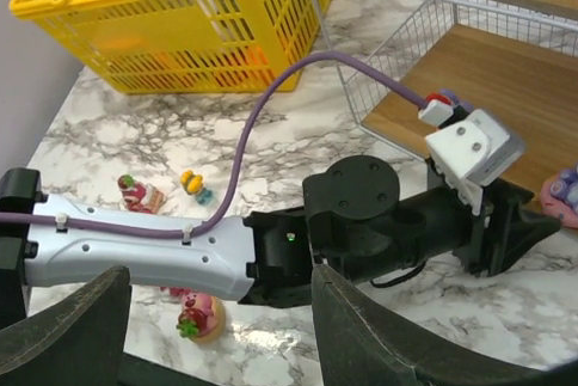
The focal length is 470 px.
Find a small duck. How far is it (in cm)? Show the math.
Pixel: (191, 181)
Endpoints: (183, 173), (209, 200)
Apparent size = sqrt((209 - 183)**2 + (200 - 173)**2) = 37 px
Physical size ~ 5.5 cm
Depth = focal length * physical size / apparent size = 470 * 5.5 / 37 = 69.9 cm
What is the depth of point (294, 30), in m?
0.662
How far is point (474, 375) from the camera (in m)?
0.062
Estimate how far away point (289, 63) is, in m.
0.663
